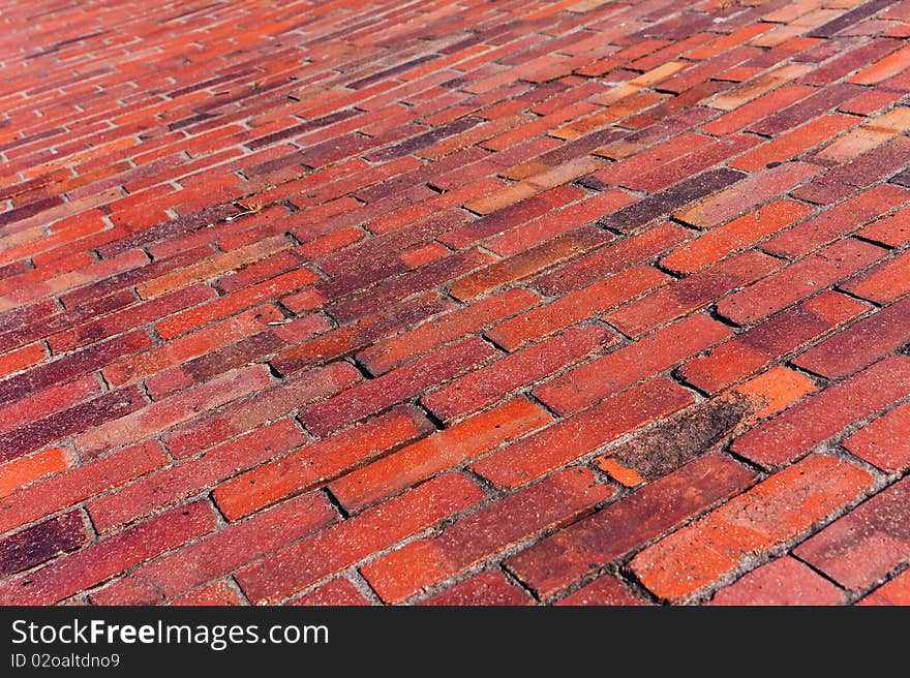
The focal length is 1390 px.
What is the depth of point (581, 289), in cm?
119.1
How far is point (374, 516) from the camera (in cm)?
100.5
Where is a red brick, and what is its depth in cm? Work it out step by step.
Position in the image: (485, 534)
Edge pixels: (373, 586), (609, 487)
Span in pixels = sqrt((609 - 373)^2 + (586 - 487)^2) = 256 px
True span ≈ 18.0 cm
Depth = focal length * true span / span in pixels = 1390 * 18.0 / 256 = 97.7 cm
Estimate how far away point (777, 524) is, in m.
0.95
